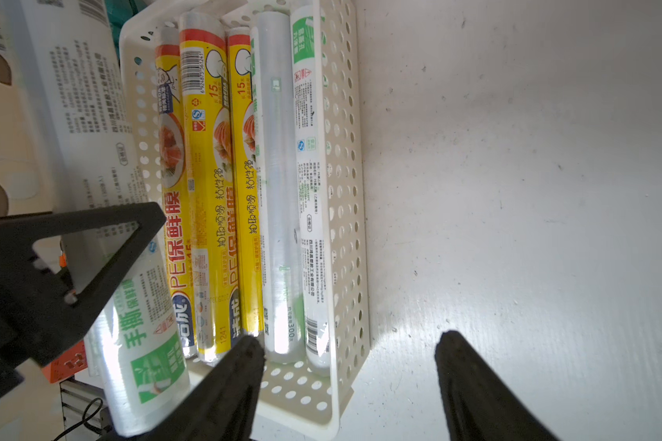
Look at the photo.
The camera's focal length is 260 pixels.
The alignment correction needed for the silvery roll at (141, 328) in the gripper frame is 13.1 cm left and 5.7 cm down.
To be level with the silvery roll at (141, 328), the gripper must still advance 5.4 cm.
